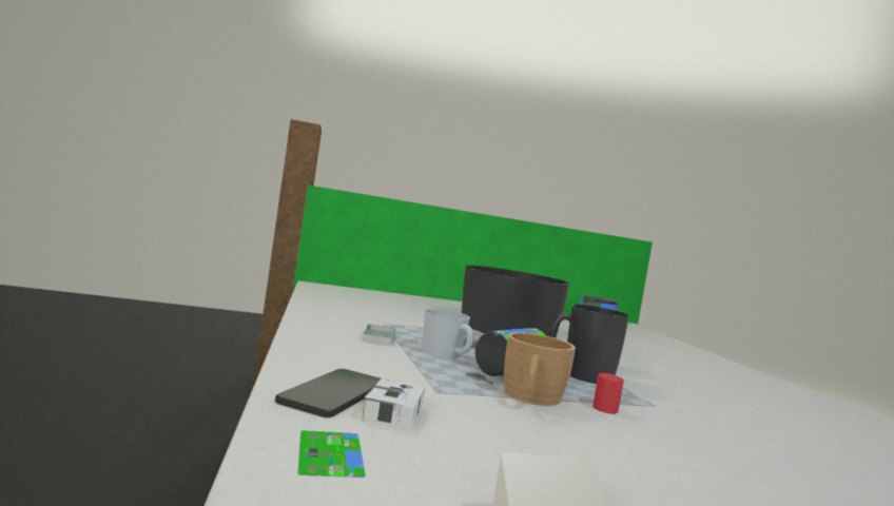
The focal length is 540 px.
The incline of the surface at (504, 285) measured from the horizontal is 88°.
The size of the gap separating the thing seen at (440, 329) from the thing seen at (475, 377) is 0.06 metres.
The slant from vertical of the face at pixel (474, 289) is 3°.
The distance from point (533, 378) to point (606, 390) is 0.12 metres.
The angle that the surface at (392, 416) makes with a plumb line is 0°.
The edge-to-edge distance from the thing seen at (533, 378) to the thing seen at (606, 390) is 0.04 metres.
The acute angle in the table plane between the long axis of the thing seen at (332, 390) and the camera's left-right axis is 72°.
